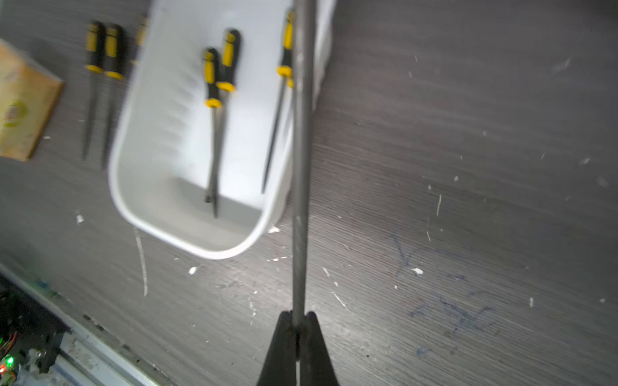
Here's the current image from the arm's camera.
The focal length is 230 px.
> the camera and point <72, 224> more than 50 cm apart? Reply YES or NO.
NO
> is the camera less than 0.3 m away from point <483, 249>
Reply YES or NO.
YES
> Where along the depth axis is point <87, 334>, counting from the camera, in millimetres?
281 mm
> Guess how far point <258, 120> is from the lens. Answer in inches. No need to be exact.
9 in
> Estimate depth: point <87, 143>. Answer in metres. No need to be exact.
0.30 m
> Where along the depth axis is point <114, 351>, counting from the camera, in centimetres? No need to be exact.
27 cm
